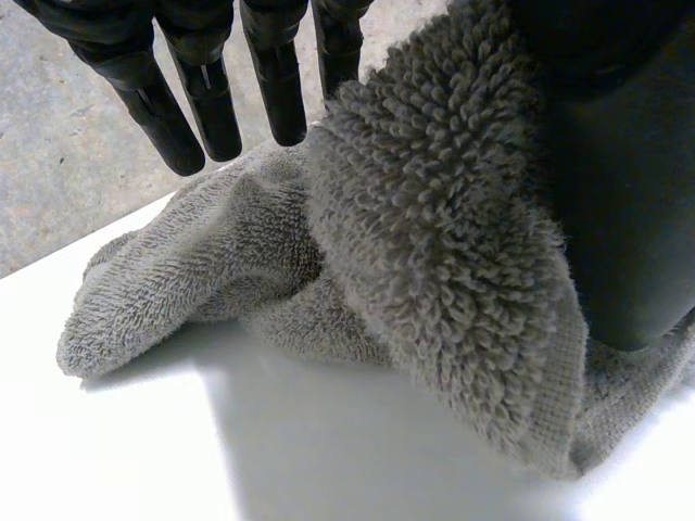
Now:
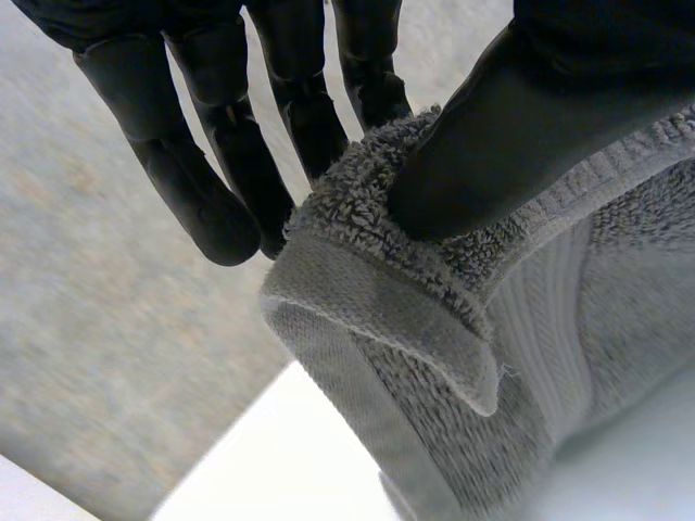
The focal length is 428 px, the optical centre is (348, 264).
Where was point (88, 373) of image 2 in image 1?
out of view
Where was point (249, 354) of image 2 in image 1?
[37, 207]
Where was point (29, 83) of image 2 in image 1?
out of view
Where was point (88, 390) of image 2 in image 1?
out of view
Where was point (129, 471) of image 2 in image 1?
out of view
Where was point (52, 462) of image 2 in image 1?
out of view
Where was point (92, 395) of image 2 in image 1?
out of view
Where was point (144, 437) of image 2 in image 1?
out of view
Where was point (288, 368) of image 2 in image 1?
[84, 238]
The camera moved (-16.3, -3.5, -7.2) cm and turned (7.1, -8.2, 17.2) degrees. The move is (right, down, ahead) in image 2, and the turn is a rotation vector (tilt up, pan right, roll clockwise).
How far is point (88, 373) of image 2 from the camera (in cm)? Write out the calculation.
In image 1: out of view, so can't triangulate
Depth by eye: about 59.5 cm
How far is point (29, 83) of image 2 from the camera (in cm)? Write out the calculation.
In image 1: out of view, so can't triangulate
Depth by eye: about 55.5 cm
